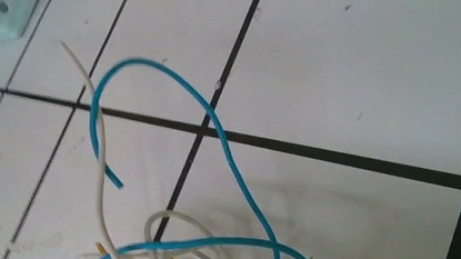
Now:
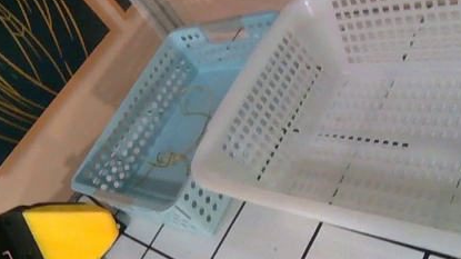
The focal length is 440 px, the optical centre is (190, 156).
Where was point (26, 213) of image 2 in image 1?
out of view
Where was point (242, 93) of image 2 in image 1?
out of view
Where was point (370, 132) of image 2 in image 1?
out of view
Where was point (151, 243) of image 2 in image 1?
out of view
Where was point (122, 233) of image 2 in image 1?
out of view
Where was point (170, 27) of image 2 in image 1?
out of view
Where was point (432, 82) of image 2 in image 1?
out of view
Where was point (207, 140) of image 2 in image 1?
out of view
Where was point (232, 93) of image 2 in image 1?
out of view
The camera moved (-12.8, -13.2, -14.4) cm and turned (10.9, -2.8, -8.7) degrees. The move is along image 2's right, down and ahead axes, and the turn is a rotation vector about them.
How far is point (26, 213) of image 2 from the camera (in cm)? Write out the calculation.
In image 1: out of view, so can't triangulate
Depth ~ 26.9 cm
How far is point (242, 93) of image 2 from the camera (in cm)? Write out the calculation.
In image 1: out of view, so can't triangulate
Depth ~ 45.4 cm
